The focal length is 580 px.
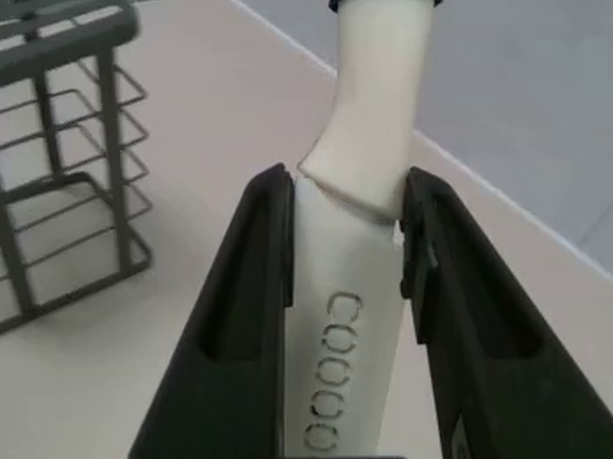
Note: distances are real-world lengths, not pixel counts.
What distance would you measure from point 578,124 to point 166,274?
37.8cm

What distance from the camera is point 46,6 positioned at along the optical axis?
0.297m

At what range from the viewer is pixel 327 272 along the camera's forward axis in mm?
113

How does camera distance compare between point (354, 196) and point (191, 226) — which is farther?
point (191, 226)

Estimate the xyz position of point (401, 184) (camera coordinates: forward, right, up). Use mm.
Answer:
(111, 18, 9)

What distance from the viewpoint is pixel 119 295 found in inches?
16.75

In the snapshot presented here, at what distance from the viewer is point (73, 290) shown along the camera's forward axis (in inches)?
16.48

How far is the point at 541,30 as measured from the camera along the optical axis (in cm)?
50.0

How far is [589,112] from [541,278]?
0.498 ft

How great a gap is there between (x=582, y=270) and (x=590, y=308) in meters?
0.041

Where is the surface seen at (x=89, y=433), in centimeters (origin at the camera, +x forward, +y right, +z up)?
(35.9, -13.2, -12.4)

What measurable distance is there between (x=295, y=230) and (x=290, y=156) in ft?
1.492

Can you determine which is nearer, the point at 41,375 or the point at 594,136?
the point at 41,375

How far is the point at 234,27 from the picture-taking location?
69.7 cm

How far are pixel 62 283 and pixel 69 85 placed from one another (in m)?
0.240

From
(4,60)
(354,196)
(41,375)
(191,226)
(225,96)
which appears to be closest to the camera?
(354,196)

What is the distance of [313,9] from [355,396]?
619 millimetres

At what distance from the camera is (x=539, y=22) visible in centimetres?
49.8

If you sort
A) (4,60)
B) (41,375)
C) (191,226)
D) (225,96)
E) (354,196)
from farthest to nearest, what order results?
1. (225,96)
2. (191,226)
3. (41,375)
4. (4,60)
5. (354,196)

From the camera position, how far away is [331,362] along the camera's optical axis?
0.120 metres

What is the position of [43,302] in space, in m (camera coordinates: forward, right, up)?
(0.406, -0.183, -0.051)

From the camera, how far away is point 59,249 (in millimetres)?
437
